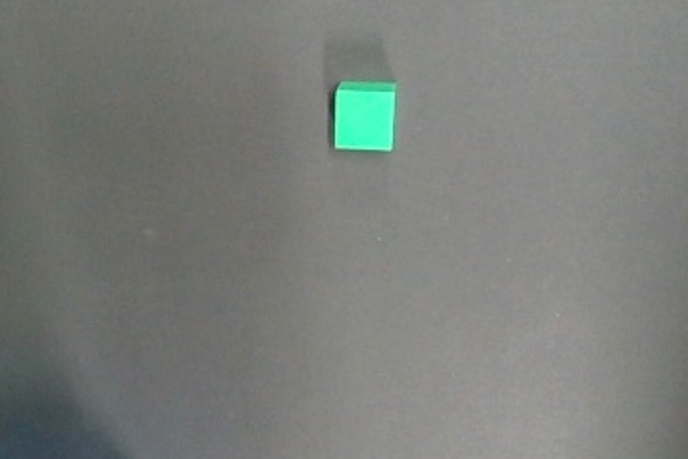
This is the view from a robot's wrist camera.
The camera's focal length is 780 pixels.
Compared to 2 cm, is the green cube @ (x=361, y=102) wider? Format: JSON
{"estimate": true}
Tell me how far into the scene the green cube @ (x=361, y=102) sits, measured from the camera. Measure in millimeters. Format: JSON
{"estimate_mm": 460}
